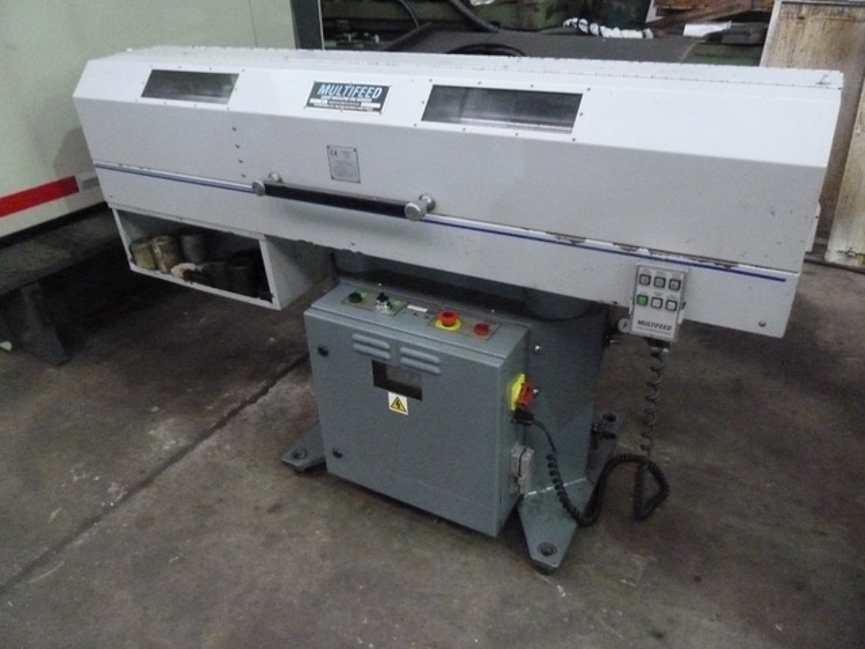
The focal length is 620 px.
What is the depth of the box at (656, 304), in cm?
114.7
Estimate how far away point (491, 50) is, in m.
2.770
